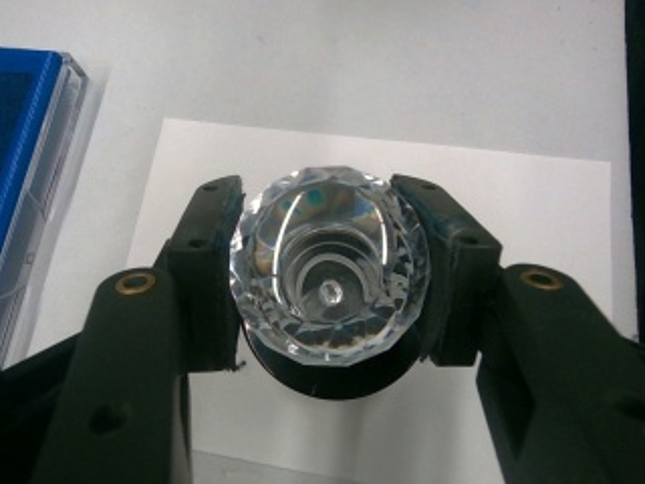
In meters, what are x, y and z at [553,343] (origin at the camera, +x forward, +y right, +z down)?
(0.065, 0.033, 0.015)

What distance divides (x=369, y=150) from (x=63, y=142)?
0.351 feet

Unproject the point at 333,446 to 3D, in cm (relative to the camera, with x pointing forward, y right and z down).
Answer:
(12.4, 0.3, 5.8)

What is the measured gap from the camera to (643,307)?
0.438 feet

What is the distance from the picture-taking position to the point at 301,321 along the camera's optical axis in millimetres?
83

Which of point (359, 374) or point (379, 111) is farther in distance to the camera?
point (379, 111)

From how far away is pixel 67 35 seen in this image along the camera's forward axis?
16.4 centimetres

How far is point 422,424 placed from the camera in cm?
12.6

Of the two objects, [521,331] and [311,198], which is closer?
[521,331]

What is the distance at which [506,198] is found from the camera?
5.56 inches

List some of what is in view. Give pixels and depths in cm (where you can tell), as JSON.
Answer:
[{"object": "clear faceted crystal knob", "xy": [327, 273]}, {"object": "small white paper", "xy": [514, 202], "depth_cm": 14.1}]

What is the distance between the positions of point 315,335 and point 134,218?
0.298ft

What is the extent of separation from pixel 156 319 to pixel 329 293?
34 millimetres

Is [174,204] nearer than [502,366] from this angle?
No

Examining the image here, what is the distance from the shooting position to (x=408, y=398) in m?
0.127

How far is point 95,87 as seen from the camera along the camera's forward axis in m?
0.157

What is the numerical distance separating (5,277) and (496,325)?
139 millimetres

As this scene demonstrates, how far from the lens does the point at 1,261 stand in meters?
0.128
